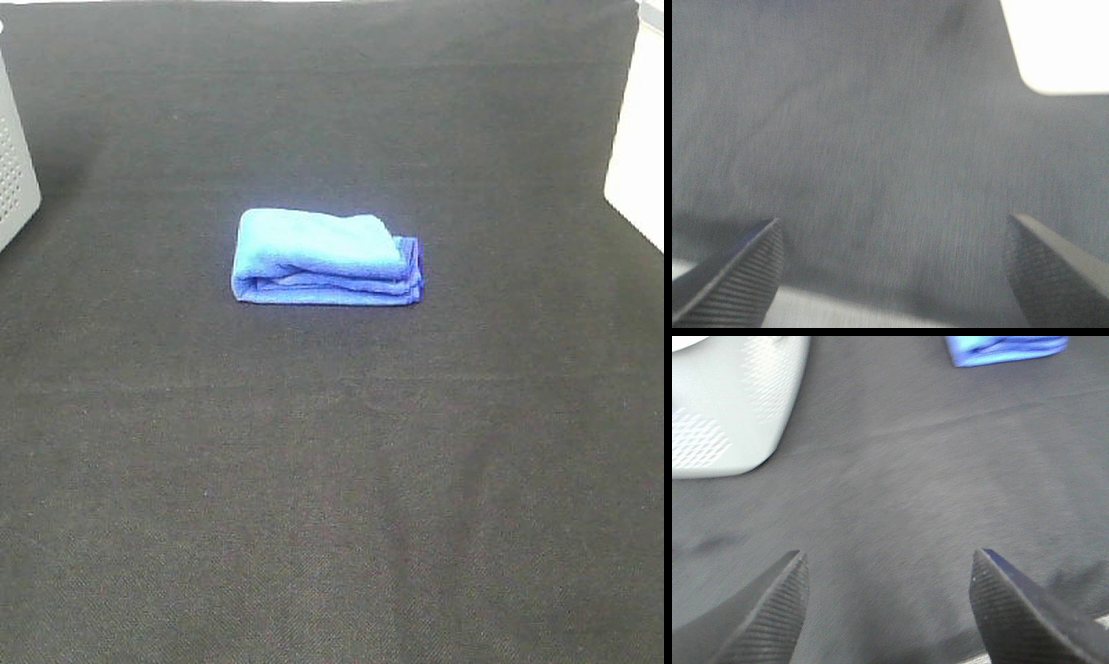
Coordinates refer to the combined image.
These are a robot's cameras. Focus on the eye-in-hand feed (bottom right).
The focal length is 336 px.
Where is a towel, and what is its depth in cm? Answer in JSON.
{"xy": [1006, 350], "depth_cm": 51.5}
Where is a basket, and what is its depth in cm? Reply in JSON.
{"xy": [734, 404], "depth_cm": 33.3}
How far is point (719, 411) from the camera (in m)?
0.326
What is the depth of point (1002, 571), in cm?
9.9
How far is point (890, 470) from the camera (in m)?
0.427
